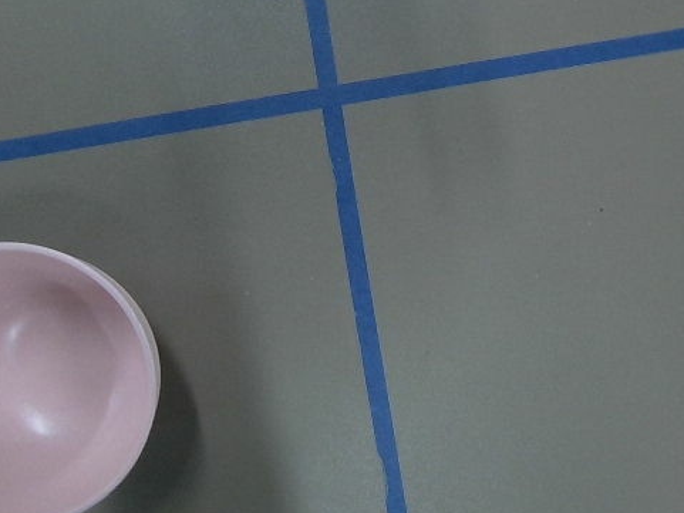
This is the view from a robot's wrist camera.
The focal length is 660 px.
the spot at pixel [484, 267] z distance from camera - 332 mm.
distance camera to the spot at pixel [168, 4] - 325 mm.
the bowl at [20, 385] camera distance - 326 mm.
